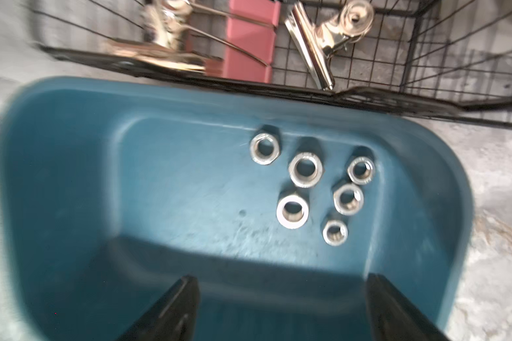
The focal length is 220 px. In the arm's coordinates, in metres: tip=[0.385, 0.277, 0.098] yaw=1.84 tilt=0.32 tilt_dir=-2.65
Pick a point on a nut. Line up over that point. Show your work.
Nut: at (350, 208)
Spot straight below the gripper: (293, 212)
Offset right in the picture ≈ 0.044 m
Offset up in the picture ≈ 0.005 m
Picture right, in the arm's axes = (cos(yaw), sin(yaw)) = (cos(1.84), sin(1.84)) = (-0.266, 0.964)
Picture up, in the arm's axes = (-sin(yaw), cos(yaw)) = (-0.964, -0.266)
Move = offset right × picture right + offset up × picture up = 0.044 × (-0.266, 0.964) + 0.005 × (-0.964, -0.266) = (-0.017, 0.041) m
Goal = tip + move = (0.385, 0.277) + (-0.017, 0.041) = (0.368, 0.318) m
Length of the move = √((-0.017)² + 0.041²) = 0.044 m
Lined up already (within 0.02 m)? 0.044 ≥ 0.02, so no
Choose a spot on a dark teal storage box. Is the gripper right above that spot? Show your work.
Dark teal storage box: at (139, 198)
Spot straight below the gripper: (293, 212)
Offset right in the picture ≈ -0.130 m
Offset up in the picture ≈ 0.005 m
Picture right, in the arm's axes = (cos(yaw), sin(yaw)) = (cos(1.84), sin(1.84)) = (-0.266, 0.964)
Picture up, in the arm's axes = (-sin(yaw), cos(yaw)) = (-0.964, -0.266)
Move = offset right × picture right + offset up × picture up = -0.130 × (-0.266, 0.964) + 0.005 × (-0.964, -0.266) = (0.030, -0.127) m
Goal = tip + move = (0.385, 0.277) + (0.030, -0.127) = (0.415, 0.150) m
Length of the move = √(0.030² + (-0.127)²) = 0.130 m
Lined up (within 0.02 m)? 0.130 ≥ 0.02, so no
